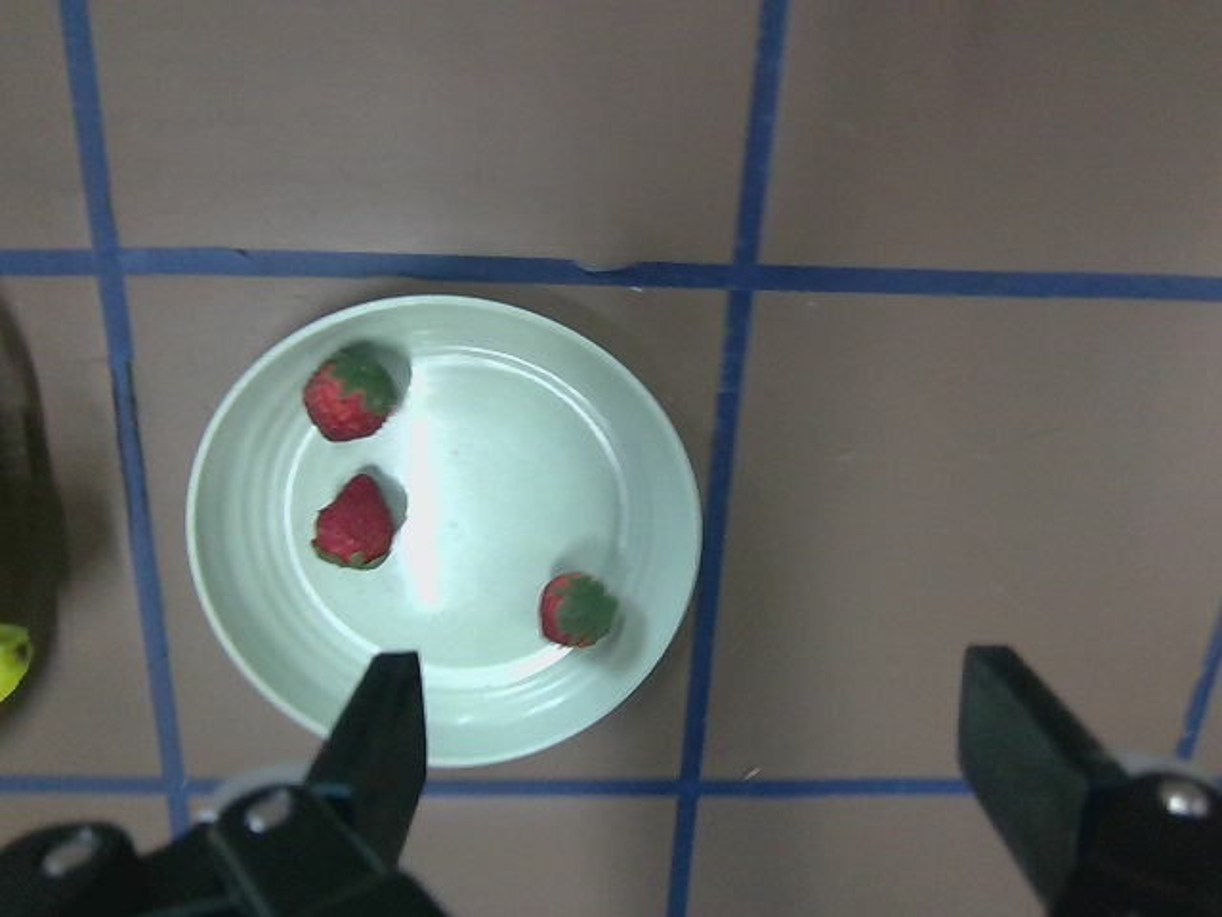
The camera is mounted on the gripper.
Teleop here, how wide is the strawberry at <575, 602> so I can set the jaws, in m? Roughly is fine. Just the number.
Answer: 0.03
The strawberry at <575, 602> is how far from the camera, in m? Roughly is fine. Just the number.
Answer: 0.35
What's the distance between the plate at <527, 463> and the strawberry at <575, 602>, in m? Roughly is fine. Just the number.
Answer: 0.06
